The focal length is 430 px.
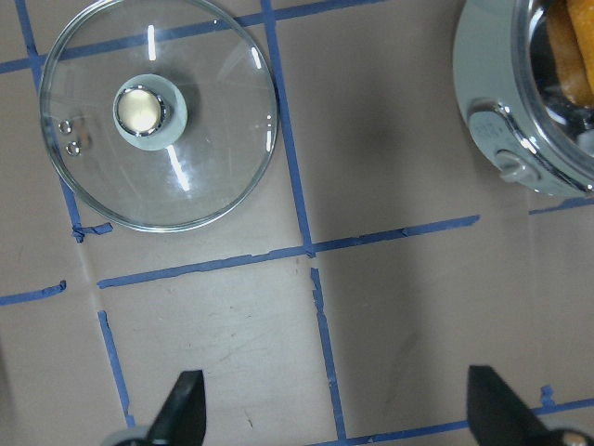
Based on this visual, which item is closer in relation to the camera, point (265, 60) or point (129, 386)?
point (265, 60)

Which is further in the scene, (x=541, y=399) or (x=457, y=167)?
(x=541, y=399)

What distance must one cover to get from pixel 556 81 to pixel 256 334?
1.273ft

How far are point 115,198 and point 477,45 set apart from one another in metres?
0.371

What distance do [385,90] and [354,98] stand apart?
3.3 cm

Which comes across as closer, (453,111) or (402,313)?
(453,111)

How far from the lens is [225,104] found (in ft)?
1.428

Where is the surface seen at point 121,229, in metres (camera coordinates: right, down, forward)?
(-0.192, 0.008, 0.458)

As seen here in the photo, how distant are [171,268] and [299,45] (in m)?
0.267

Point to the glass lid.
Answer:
[186,168]

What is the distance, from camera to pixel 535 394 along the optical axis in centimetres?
49.0

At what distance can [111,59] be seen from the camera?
16.84 inches

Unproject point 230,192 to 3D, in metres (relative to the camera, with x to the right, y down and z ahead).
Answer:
(-0.074, -0.031, 0.451)

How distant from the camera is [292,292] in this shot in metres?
0.469

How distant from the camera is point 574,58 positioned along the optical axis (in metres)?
0.379

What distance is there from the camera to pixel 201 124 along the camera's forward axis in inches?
17.28

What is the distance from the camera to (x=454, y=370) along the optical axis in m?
0.485

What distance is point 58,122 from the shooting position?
1.438ft
